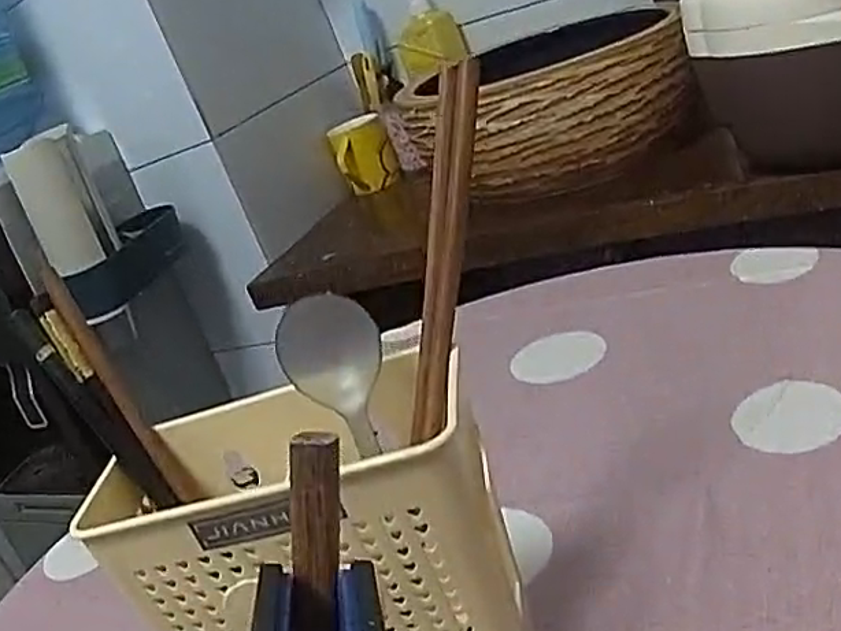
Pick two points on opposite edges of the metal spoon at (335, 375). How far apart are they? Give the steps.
Physical size ≈ 3.3 cm
Edge pixels: (285, 375), (380, 375)
Apparent size = 380 - 285 = 95 px
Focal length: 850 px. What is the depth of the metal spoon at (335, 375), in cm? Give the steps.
Distance from the camera = focal length · physical size / apparent size = 850 · 3.3 / 95 = 29.5 cm
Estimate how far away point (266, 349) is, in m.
1.205
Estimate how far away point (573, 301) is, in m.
0.647
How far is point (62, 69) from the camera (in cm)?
109.5
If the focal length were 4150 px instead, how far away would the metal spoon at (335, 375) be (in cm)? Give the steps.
Distance from the camera = focal length · physical size / apparent size = 4150 · 3.3 / 95 = 144.2 cm
